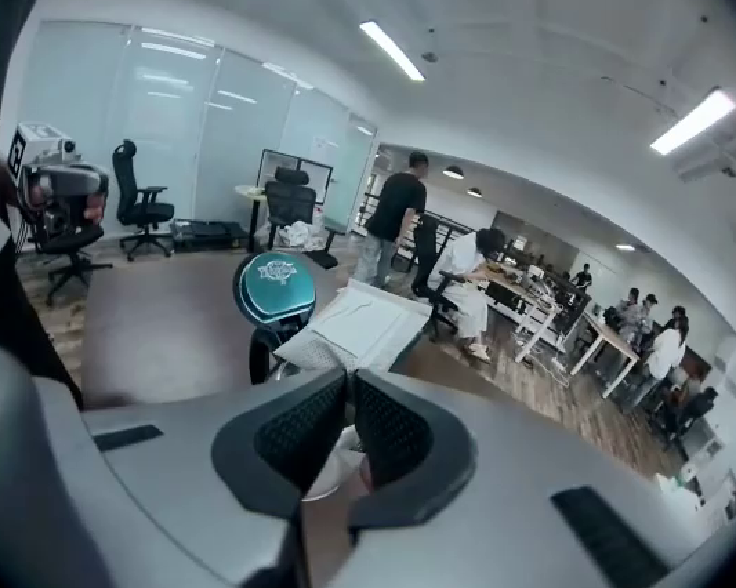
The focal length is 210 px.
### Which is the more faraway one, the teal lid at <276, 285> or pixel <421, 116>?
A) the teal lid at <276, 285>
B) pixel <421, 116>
B

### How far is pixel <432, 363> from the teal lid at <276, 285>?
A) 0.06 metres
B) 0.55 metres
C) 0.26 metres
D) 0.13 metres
B

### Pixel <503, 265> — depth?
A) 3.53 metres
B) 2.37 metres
B

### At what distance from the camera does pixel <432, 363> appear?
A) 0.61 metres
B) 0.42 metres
A

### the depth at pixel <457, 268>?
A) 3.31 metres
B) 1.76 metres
B

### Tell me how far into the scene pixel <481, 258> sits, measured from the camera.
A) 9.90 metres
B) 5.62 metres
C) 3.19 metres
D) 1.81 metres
D

